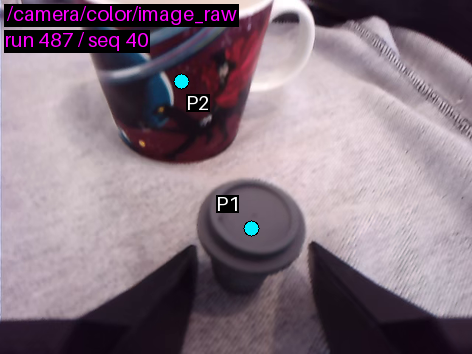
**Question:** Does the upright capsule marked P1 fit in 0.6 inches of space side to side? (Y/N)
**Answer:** N

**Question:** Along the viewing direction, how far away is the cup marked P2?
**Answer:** around 5 inches

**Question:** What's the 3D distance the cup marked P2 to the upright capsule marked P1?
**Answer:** around 3 inches

